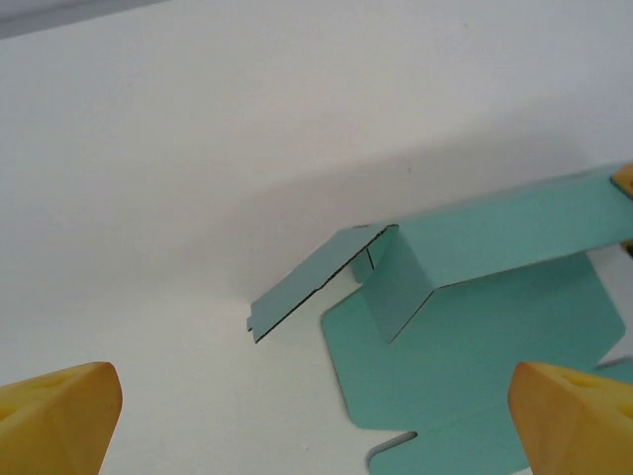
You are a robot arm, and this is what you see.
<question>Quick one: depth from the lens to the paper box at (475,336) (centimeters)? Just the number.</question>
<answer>27</answer>
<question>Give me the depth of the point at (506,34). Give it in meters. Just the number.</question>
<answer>0.35</answer>
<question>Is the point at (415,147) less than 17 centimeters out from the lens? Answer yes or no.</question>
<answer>No.</answer>
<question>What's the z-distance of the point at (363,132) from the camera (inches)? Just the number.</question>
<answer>12</answer>
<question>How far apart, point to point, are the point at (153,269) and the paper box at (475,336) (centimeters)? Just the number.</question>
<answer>23</answer>
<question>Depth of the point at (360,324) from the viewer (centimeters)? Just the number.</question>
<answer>27</answer>
